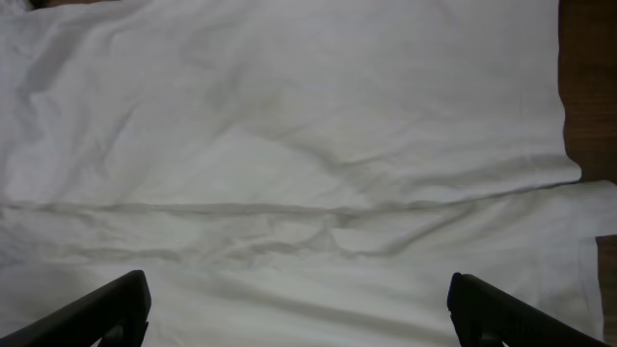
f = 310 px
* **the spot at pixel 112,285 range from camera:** 7.9 cm
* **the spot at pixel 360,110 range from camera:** 23.7 cm
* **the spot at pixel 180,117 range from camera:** 25.8 cm
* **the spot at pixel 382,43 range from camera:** 23.5 cm
